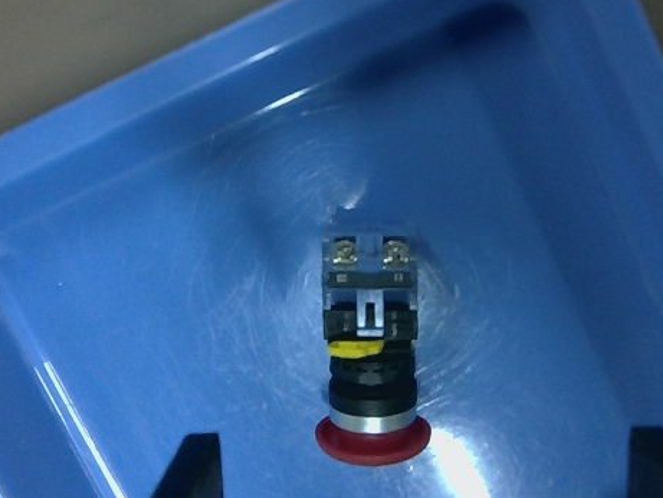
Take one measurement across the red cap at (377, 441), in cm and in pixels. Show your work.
Real size ≈ 3.5 cm
Edges: (318, 441), (427, 441)
Size in pixels = 427 − 318 = 109 px
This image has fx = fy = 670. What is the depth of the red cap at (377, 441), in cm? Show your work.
Distance = focal length × real size ÷ size in pixels = 670 × 3.5 ÷ 109 = 21.5 cm
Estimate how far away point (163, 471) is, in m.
0.250
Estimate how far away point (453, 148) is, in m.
0.233
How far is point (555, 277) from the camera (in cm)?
23.7
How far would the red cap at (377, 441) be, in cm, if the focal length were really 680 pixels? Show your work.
Distance = focal length × real size ÷ size in pixels = 680 × 3.5 ÷ 109 = 21.8 cm
